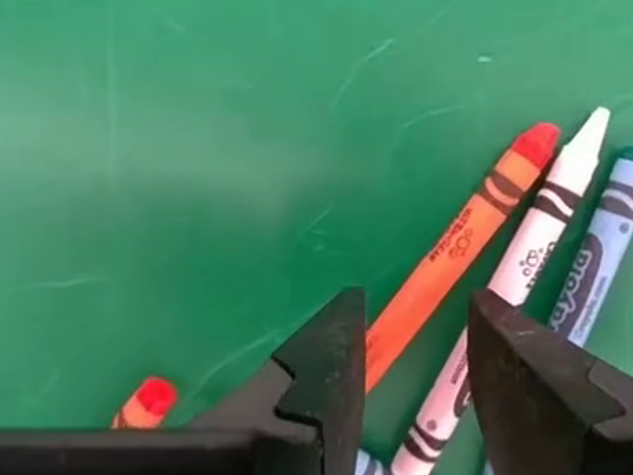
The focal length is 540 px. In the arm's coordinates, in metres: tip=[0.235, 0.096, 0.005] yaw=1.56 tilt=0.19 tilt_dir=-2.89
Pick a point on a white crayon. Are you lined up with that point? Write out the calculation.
White crayon: at (535, 247)
Spot straight below the gripper: (424, 307)
Error right in the image ≈ 0.024 m
Error up in the image ≈ 0.013 m
Image right, in the arm's axes = (cos(yaw), sin(yaw)) = (cos(1.56), sin(1.56)) = (0.011, 1.000)
Image up, in the arm's axes = (-sin(yaw), cos(yaw)) = (-1.000, 0.011)
Move = error right · image right + error up · image up = 0.024 · (0.011, 1.000) + 0.013 · (-1.000, 0.011) = (-0.013, 0.024) m
Target = tip + move = (0.235, 0.096) + (-0.013, 0.024) = (0.222, 0.120) m
Distance to move = √((-0.013)² + 0.024²) = 0.027 m
Lined up (within 0.02 m)? 0.027 ≥ 0.02, so no
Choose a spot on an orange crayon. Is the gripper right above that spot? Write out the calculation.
Orange crayon: at (472, 222)
Spot straight below the gripper: (424, 307)
Error right in the image ≈ 0.010 m
Error up in the image ≈ 0.018 m
Image right, in the arm's axes = (cos(yaw), sin(yaw)) = (cos(1.56), sin(1.56)) = (0.011, 1.000)
Image up, in the arm's axes = (-sin(yaw), cos(yaw)) = (-1.000, 0.011)
Move = error right · image right + error up · image up = 0.010 · (0.011, 1.000) + 0.018 · (-1.000, 0.011) = (-0.018, 0.010) m
Target = tip + move = (0.235, 0.096) + (-0.018, 0.010) = (0.217, 0.106) m
Distance to move = √((-0.018)² + 0.010²) = 0.021 m
Lined up (within 0.02 m)? 0.021 ≥ 0.02, so no
